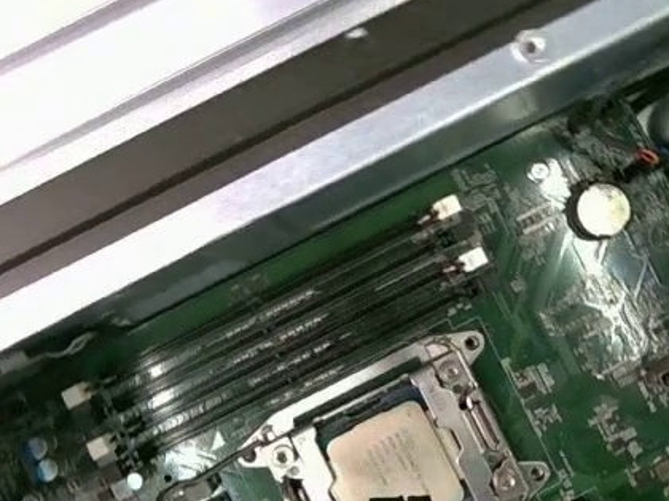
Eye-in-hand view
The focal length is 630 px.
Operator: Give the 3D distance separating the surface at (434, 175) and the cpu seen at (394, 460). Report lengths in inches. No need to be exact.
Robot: 4 in
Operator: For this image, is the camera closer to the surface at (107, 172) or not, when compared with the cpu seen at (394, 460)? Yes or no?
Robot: yes
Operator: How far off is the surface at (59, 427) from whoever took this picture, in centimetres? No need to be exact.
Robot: 24 cm
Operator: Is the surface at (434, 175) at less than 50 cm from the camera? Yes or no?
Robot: yes
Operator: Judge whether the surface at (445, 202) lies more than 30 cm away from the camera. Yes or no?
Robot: no
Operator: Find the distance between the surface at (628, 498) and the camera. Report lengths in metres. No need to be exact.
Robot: 0.23 m
